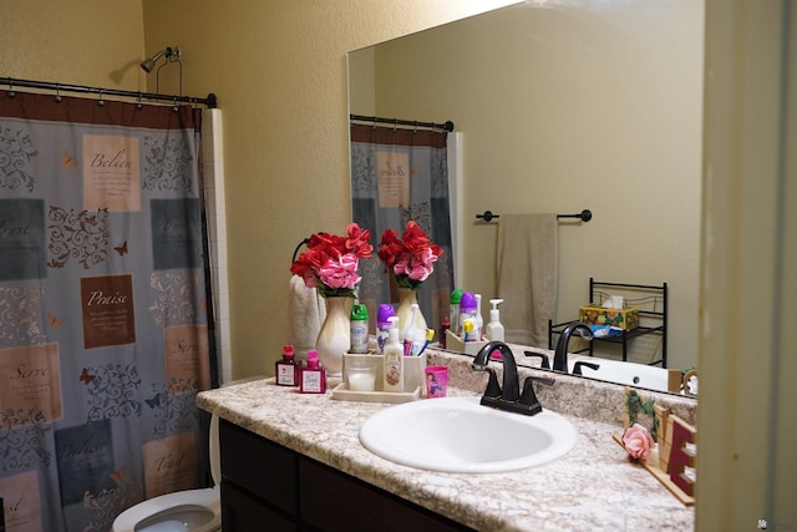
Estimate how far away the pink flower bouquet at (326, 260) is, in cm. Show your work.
Edge pixels: (293, 257), (370, 257)
Physical span ≈ 21.7 cm
Apparent span = 370 - 293 = 77 px
Focal length ≈ 640 px
Depth = focal length * physical span / apparent span = 640 * 21.7 / 77 = 180.4 cm
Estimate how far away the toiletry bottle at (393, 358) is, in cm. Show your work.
Edge pixels: (393, 316), (393, 392)
Physical span ≈ 19.2 cm
Apparent span = 392 - 316 = 76 px
Depth = focal length * physical span / apparent span = 640 * 19.2 / 76 = 161.7 cm
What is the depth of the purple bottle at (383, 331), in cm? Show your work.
Edge pixels: (388, 303), (379, 352)
Physical span ≈ 14.1 cm
Apparent span = sqrt((388 - 379)^2 + (352 - 303)^2) = 50 px
Depth = focal length * physical span / apparent span = 640 * 14.1 / 50 = 180.5 cm
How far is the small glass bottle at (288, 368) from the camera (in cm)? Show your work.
Edge pixels: (288, 344), (286, 386)
Physical span ≈ 11.8 cm
Apparent span = sqrt((288 - 286)^2 + (386 - 344)^2) = 42 px
Depth = focal length * physical span / apparent span = 640 * 11.8 / 42 = 179.8 cm
